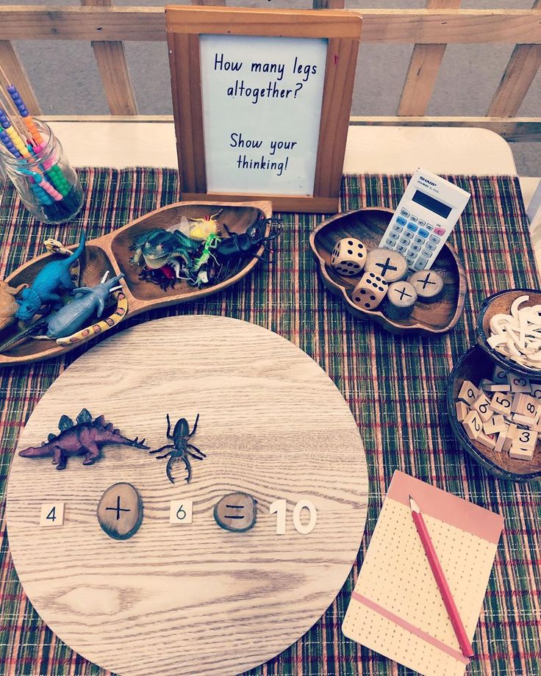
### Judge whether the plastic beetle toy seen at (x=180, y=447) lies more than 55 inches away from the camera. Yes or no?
No.

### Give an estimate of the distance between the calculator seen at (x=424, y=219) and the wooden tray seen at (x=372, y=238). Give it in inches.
4.1

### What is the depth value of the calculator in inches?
40.8

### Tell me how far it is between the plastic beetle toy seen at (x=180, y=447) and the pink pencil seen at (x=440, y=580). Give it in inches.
12.4

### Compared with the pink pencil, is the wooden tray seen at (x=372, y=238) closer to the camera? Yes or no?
No.

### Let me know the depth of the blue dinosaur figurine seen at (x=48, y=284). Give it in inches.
41.1

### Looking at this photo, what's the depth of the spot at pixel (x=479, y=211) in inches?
47.1

